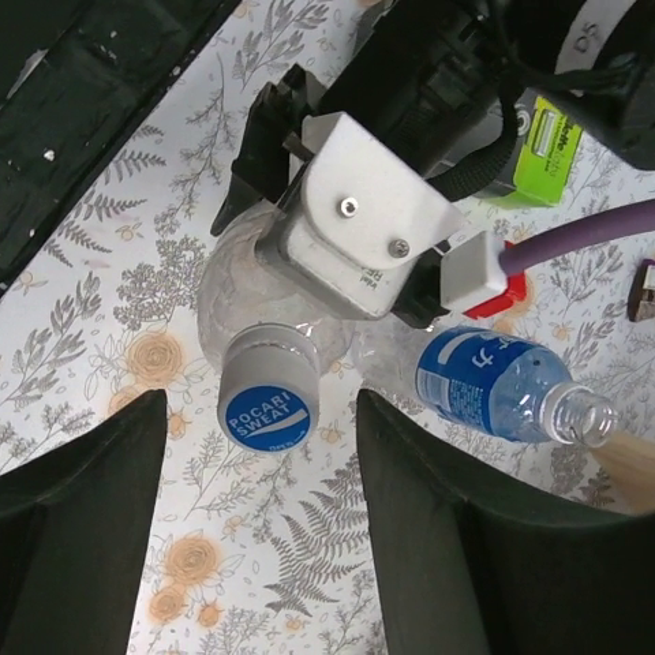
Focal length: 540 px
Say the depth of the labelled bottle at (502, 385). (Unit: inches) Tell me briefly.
About 11.3 inches.
